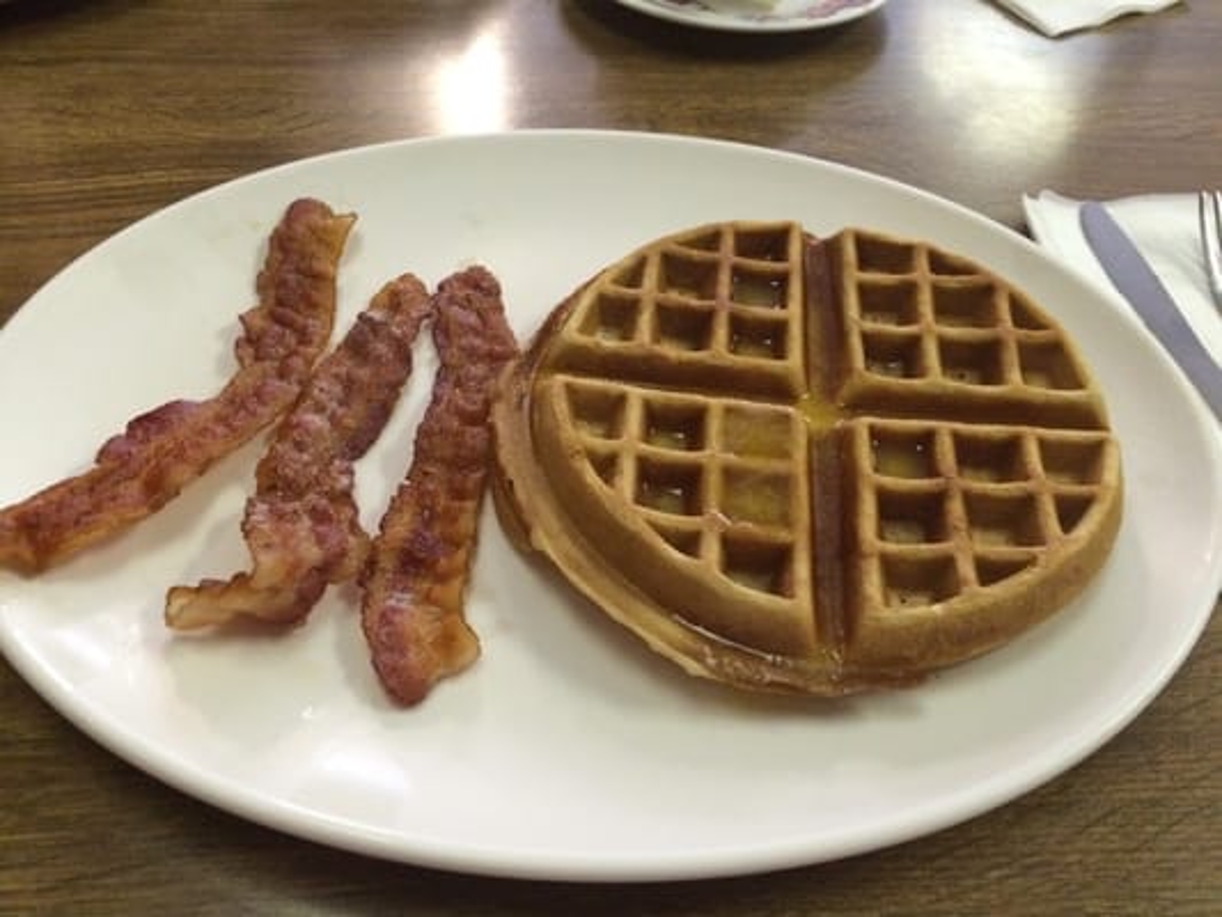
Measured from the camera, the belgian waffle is 21.5 inches away.
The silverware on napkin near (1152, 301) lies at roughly 24.8 inches from the camera.
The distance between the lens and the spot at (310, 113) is 27.8 inches.
